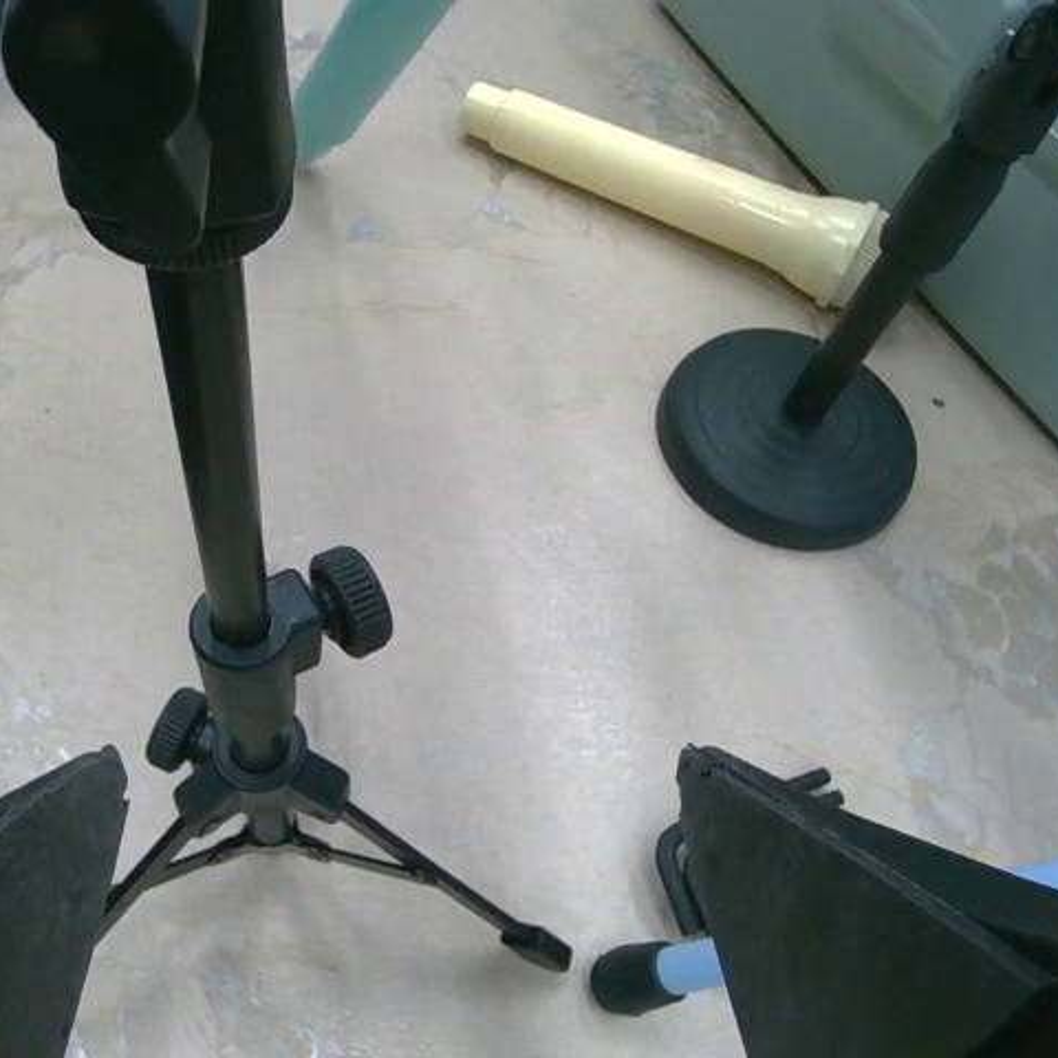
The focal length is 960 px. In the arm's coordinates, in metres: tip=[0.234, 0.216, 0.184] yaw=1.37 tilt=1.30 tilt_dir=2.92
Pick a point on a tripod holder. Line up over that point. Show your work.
Tripod holder: pixel (148, 78)
Going straight down, the gripper lands at: (351, 963)
Error right in the picture ~ -0.028 m
Error up in the picture ~ 0.022 m
Picture right, in the arm's axes = (cos(yaw), sin(yaw)) = (cos(1.37), sin(1.37)) = (0.199, 0.980)
Picture up, in the arm's axes = (-sin(yaw), cos(yaw)) = (-0.980, 0.199)
Move = error right * picture right + error up * picture up = -0.028 * (0.199, 0.980) + 0.022 * (-0.980, 0.199) = (-0.027, -0.023) m
Target = tip + move = (0.234, 0.216) + (-0.027, -0.023) = (0.207, 0.193) m
Distance to move = sqrt((-0.027)**2 + (-0.023)**2) = 0.035 m
Lined up to begin with (within 0.02 m)? 0.035 >= 0.02, so no
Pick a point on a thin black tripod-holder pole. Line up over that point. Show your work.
Thin black tripod-holder pole: pixel (785, 428)
Going straight down, the gripper lands at: (351, 963)
Error right in the picture ~ 0.172 m
Error up in the picture ~ 0.200 m
Picture right, in the arm's axes = (cos(yaw), sin(yaw)) = (cos(1.37), sin(1.37)) = (0.199, 0.980)
Picture up, in the arm's axes = (-sin(yaw), cos(yaw)) = (-0.980, 0.199)
Move = error right * picture right + error up * picture up = 0.172 * (0.199, 0.980) + 0.200 * (-0.980, 0.199) = (-0.162, 0.208) m
Target = tip + move = (0.234, 0.216) + (-0.162, 0.208) = (0.072, 0.424) m
Distance to move = sqrt((-0.162)**2 + 0.208**2) = 0.264 m
Lined up to begin with (within 0.02 m)? 0.264 >= 0.02, so no
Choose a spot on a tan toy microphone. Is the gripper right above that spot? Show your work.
Tan toy microphone: pixel (799, 232)
Going straight down, the gripper lands at: (351, 963)
Error right in the picture ~ 0.195 m
Error up in the picture ~ 0.304 m
Picture right, in the arm's axes = (cos(yaw), sin(yaw)) = (cos(1.37), sin(1.37)) = (0.199, 0.980)
Picture up, in the arm's axes = (-sin(yaw), cos(yaw)) = (-0.980, 0.199)
Move = error right * picture right + error up * picture up = 0.195 * (0.199, 0.980) + 0.304 * (-0.980, 0.199) = (-0.259, 0.252) m
Target = tip + move = (0.234, 0.216) + (-0.259, 0.252) = (-0.025, 0.468) m
Distance to move = sqrt((-0.259)**2 + 0.252**2) = 0.361 m
Lined up (within 0.02 m)? 0.361 >= 0.02, so no
